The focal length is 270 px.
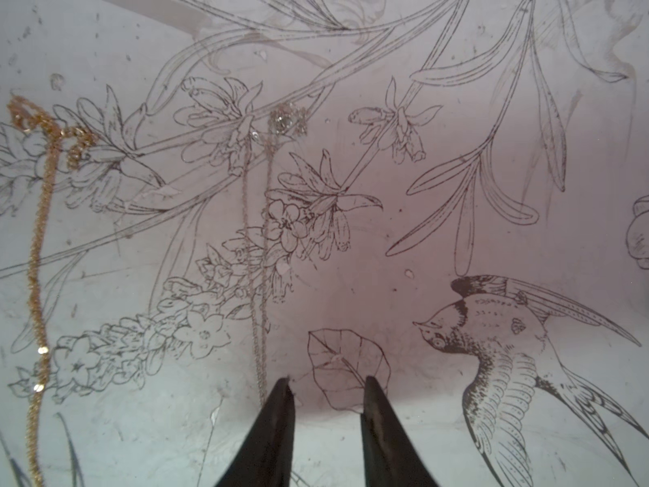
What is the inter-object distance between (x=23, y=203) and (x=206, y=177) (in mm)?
75

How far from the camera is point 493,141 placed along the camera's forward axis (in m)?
0.138

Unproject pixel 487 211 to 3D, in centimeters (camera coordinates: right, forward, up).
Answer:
(8.2, 13.7, 1.5)

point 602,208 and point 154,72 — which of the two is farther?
point 602,208

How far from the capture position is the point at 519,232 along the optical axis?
13.8 cm

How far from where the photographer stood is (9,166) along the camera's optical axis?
114 millimetres

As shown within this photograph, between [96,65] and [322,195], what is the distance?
0.366ft

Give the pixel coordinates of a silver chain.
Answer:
(265, 253)

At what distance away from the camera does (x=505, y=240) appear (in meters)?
0.137

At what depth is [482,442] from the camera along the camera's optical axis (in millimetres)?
134

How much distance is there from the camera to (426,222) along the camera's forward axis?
0.437 ft

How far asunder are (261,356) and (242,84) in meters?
0.116

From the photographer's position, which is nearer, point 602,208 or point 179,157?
point 179,157

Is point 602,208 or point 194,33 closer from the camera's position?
point 194,33

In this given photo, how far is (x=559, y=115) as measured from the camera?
0.466 ft

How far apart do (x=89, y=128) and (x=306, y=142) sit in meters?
0.094

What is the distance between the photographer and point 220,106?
12.4 cm

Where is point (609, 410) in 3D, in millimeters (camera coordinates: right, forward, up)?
(147, 141, -80)
